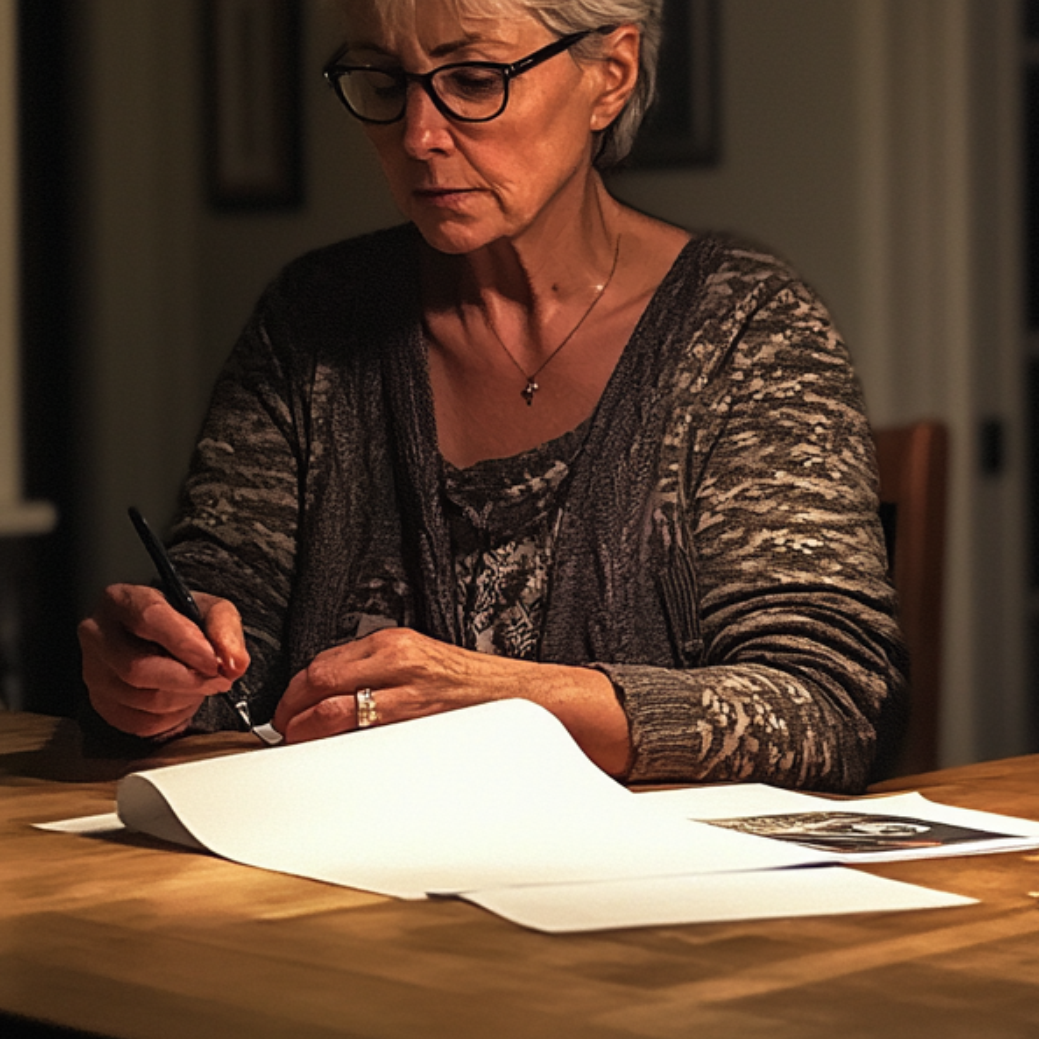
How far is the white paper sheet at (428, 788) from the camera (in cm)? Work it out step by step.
Edges: (120, 784), (818, 858)
Physical size ≈ 34.5 cm
Apparent size = √((818 - 120)² + (858 - 784)²) = 702 px
Focal length ≈ 2490 px
Depth = focal length · physical size / apparent size = 2490 · 34.5 / 702 = 122.4 cm
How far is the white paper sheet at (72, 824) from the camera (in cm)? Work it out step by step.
Edges: (41, 830), (120, 819)
Physical size ≈ 4.2 cm
Apparent size = √((120 - 41)² + (830 - 819)²) = 80 px
Depth = focal length · physical size / apparent size = 2490 · 4.2 / 80 = 130.7 cm
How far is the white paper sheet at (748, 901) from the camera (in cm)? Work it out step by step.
Edges: (462, 895), (975, 901)
Physical size ≈ 22.2 cm
Apparent size = √((975 - 462)² + (901 - 895)²) = 513 px
Depth = focal length · physical size / apparent size = 2490 · 22.2 / 513 = 107.8 cm
